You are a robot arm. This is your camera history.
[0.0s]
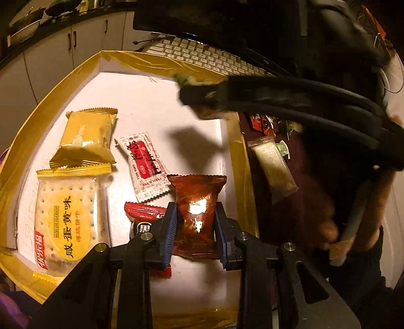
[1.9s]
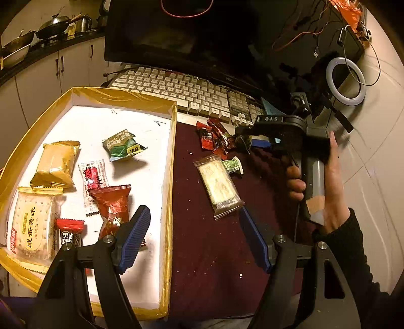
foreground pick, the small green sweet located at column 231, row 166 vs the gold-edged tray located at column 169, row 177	The gold-edged tray.
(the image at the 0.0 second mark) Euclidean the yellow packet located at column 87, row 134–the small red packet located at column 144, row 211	3 inches.
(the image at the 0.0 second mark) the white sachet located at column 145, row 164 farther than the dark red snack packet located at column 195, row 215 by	1 inch.
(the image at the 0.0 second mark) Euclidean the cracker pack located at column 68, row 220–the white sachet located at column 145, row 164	3 inches.
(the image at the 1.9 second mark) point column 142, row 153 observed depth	9 inches.
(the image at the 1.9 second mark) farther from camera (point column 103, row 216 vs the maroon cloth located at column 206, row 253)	The maroon cloth located at column 206, row 253.
